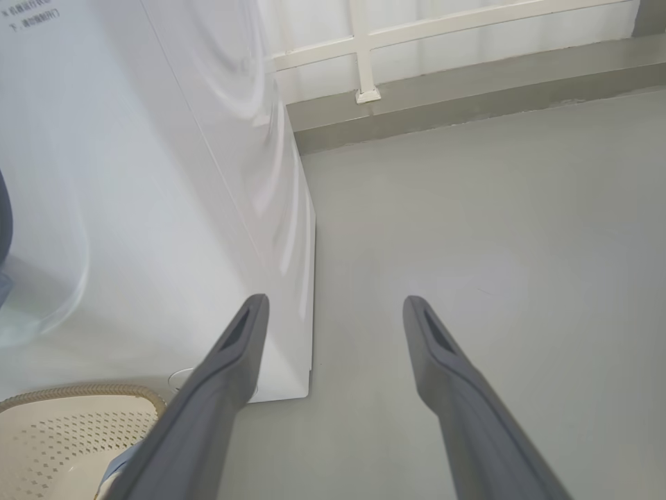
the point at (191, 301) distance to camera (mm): 318
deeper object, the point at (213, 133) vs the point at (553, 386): point at (553, 386)
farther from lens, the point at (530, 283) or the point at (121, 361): point at (530, 283)
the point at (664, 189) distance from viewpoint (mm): 657
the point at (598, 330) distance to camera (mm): 474
